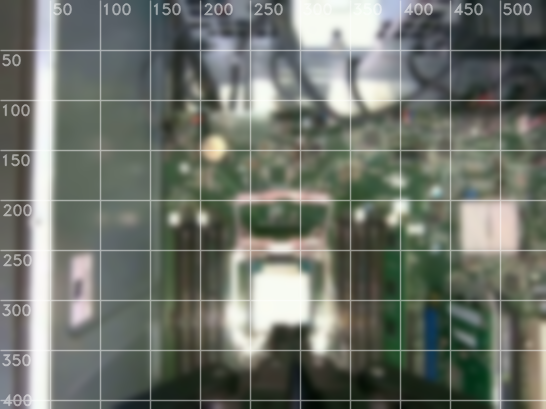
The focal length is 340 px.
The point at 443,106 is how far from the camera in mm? 279 millimeters
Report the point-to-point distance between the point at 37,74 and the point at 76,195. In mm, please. 50 millimeters
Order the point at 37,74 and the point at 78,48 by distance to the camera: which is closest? the point at 37,74
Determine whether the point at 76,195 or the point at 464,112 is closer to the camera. the point at 76,195
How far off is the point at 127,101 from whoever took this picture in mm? 200 millimeters
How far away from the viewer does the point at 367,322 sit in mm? 259 millimeters
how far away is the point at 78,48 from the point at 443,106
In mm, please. 264 millimeters
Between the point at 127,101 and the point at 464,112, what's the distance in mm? 239 millimeters
